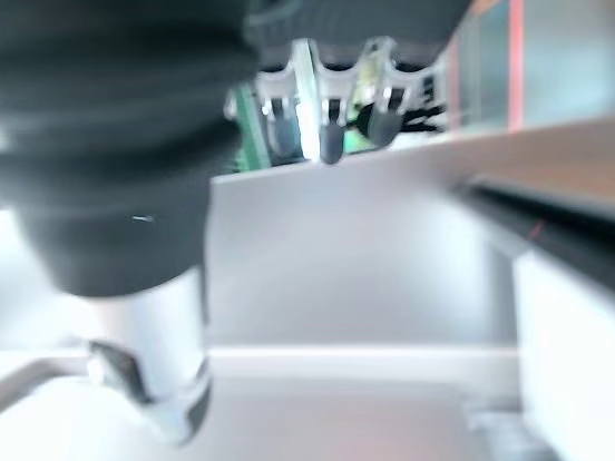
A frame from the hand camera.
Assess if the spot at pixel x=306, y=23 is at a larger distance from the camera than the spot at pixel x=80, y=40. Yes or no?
Yes
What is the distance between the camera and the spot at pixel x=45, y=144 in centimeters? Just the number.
5.8
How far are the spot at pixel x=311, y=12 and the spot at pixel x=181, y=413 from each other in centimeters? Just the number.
15.9
